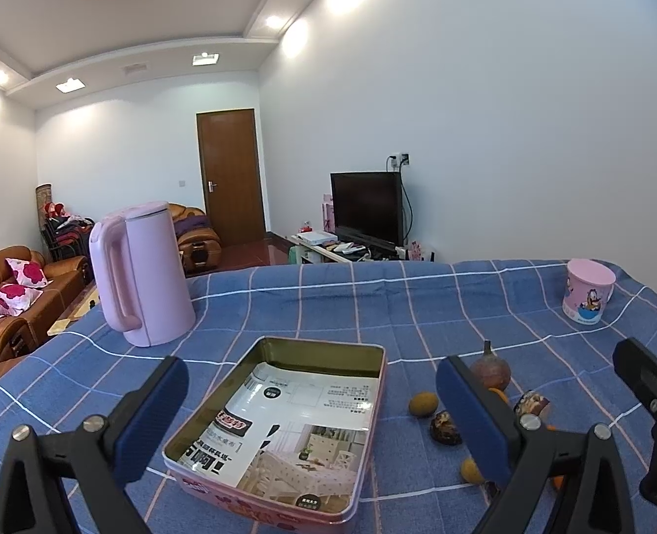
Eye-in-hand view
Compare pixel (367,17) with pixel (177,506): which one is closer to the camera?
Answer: pixel (177,506)
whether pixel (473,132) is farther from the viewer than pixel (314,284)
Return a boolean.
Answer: True
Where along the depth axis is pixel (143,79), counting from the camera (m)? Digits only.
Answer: 3.084
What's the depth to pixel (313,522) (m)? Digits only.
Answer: 0.137
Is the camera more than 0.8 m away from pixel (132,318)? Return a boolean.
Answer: False
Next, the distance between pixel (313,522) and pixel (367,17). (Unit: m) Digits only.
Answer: 2.429
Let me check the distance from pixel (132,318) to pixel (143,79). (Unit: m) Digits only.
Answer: 4.539
